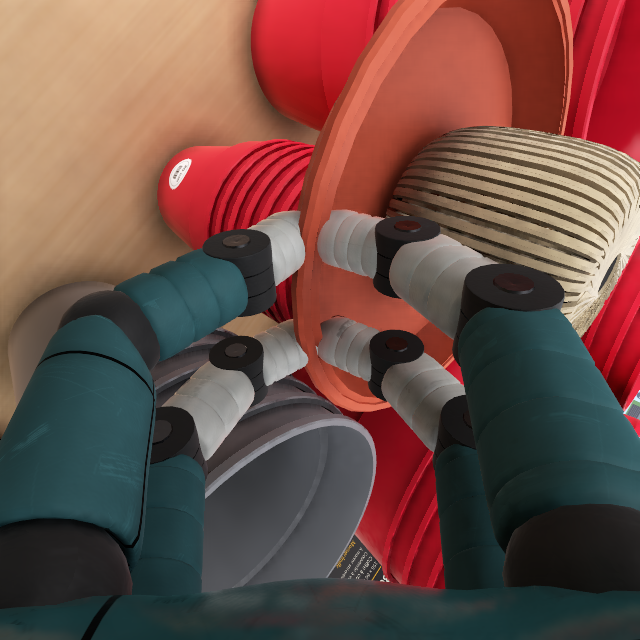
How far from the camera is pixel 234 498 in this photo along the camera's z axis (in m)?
0.50

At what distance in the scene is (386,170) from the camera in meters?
0.15

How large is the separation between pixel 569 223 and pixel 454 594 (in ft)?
0.36

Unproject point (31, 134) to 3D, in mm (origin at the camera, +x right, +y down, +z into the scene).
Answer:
(-321, -206, 477)

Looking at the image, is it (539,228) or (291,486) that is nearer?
(539,228)

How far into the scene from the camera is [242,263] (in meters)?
0.10

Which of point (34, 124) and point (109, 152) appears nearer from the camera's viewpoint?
point (34, 124)

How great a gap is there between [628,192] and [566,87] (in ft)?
0.32

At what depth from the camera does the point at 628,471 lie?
0.05 m

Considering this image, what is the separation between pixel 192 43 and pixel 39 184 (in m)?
0.26

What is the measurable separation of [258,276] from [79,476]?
0.196ft

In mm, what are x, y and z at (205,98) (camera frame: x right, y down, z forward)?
(-159, -307, 593)

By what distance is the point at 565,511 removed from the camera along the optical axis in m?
0.04

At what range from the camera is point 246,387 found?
121 mm

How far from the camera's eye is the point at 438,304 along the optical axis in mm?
89

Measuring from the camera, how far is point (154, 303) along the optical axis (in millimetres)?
83

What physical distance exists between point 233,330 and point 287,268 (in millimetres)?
706

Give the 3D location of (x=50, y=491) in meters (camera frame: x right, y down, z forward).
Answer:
(-0.029, 0.019, 0.046)

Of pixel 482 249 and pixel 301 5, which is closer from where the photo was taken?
pixel 482 249

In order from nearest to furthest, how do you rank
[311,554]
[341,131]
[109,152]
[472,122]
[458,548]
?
[458,548] < [341,131] < [472,122] < [311,554] < [109,152]

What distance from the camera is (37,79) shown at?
0.46 m

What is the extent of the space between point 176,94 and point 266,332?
551mm

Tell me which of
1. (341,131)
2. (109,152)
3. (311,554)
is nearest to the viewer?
(341,131)
